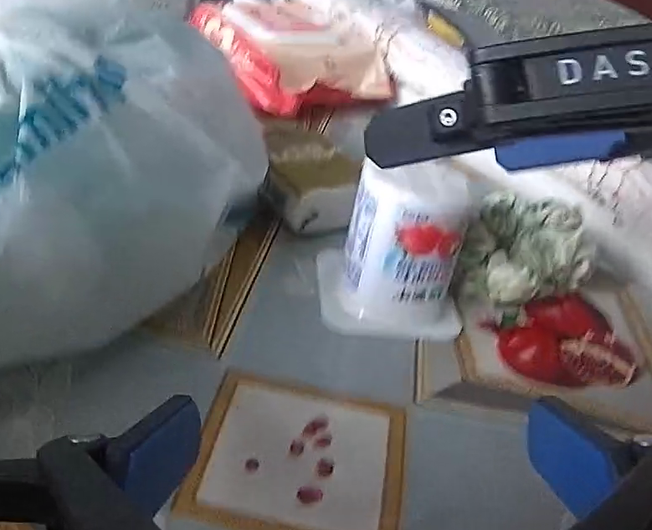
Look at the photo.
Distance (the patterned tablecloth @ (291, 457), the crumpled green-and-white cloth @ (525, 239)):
15.1 centimetres
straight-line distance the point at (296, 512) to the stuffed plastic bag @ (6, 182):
13.7 centimetres
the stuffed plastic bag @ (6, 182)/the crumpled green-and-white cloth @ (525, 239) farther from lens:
the crumpled green-and-white cloth
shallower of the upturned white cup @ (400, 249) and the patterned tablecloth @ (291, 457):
the patterned tablecloth
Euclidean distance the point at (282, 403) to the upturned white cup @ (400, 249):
7.6 centimetres
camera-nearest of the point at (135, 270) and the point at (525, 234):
the point at (135, 270)
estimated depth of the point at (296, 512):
18.1 centimetres
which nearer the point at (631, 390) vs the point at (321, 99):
the point at (631, 390)
